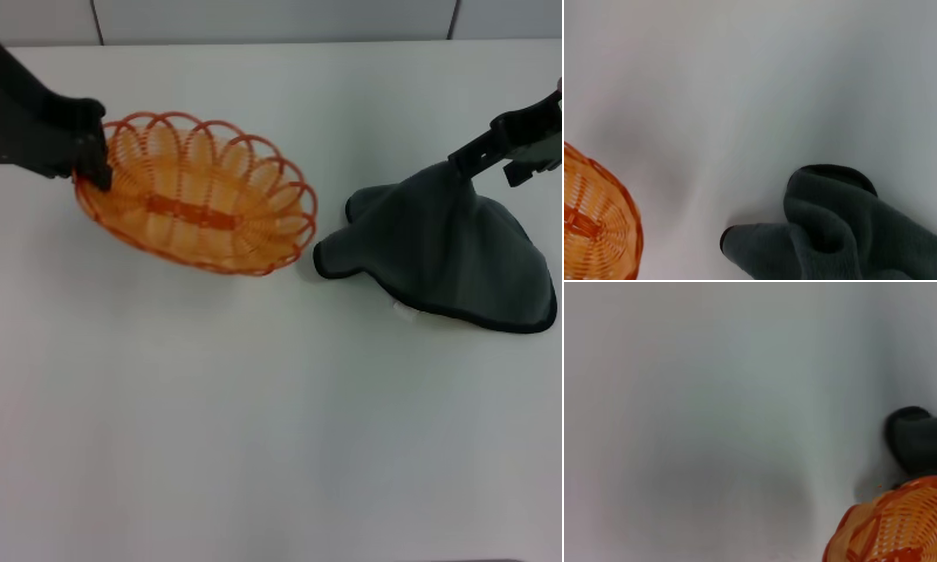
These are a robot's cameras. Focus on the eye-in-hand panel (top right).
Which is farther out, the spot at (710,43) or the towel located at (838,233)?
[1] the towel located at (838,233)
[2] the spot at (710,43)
[2] the spot at (710,43)
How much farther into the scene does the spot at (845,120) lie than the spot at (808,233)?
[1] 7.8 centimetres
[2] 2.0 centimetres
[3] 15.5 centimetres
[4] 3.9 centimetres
[1] 7.8 centimetres
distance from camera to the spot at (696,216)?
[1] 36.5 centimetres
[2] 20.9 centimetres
[1] 36.5 centimetres
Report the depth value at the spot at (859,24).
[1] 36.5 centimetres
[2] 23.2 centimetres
[1] 36.5 centimetres
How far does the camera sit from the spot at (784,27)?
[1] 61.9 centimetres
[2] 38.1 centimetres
[2] 38.1 centimetres
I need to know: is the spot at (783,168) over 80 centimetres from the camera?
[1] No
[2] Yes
[1] No
